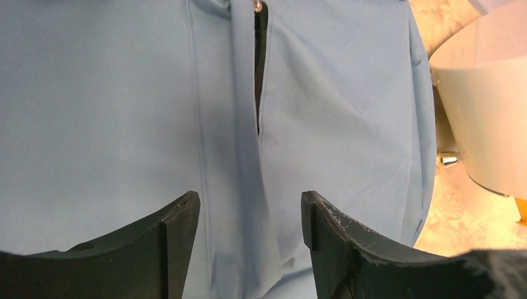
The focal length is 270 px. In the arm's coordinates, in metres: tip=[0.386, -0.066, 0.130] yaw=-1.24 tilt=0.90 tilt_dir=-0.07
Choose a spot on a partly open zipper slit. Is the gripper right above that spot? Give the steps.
Partly open zipper slit: pixel (258, 68)
Going straight down, the gripper lands at: (225, 184)
Error right in the picture ≈ 0.018 m
Error up in the picture ≈ 0.080 m
Picture right, in the arm's axes = (cos(yaw), sin(yaw)) = (cos(-1.24), sin(-1.24)) = (0.325, -0.946)
Picture up, in the arm's axes = (-sin(yaw), cos(yaw)) = (0.946, 0.325)
Move = error right · picture right + error up · picture up = 0.018 · (0.325, -0.946) + 0.080 · (0.946, 0.325) = (0.082, 0.009) m
Goal = tip + move = (0.386, -0.066) + (0.082, 0.009) = (0.468, -0.057) m
Length of the move = √(0.082² + 0.009²) = 0.082 m
Lined up (within 0.02 m)? 0.082 ≥ 0.02, so no
